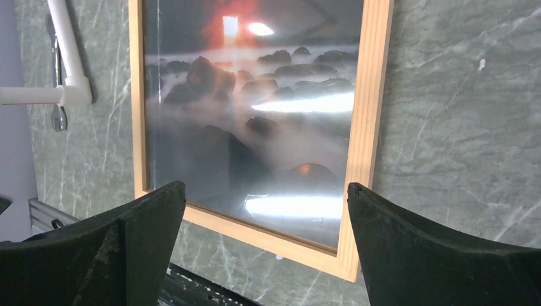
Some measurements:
i need the depth for point column 245, row 69
[metres] 0.300 m
Give me the range from the camera to point column 318, row 147. [metres] 0.267 m
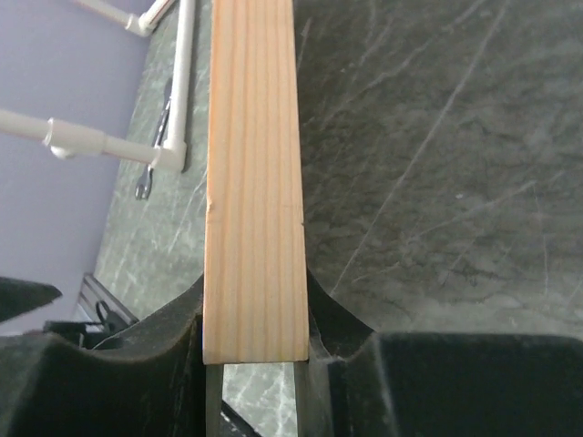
i need the depth for point column 335, row 108
[metres] 0.382 m
Give me the range from the camera to point column 494, row 295. [metres] 0.252 m
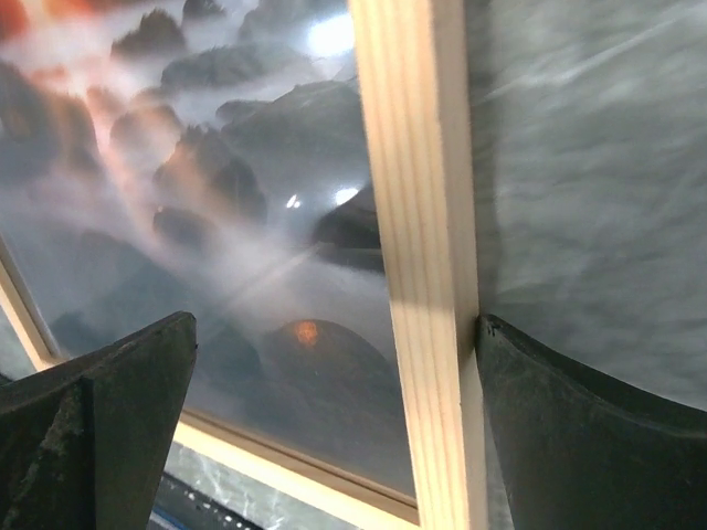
i need the depth for point column 45, row 138
[metres] 0.223 m
Give me the range from the camera to point column 456, row 89. [metres] 0.116 m
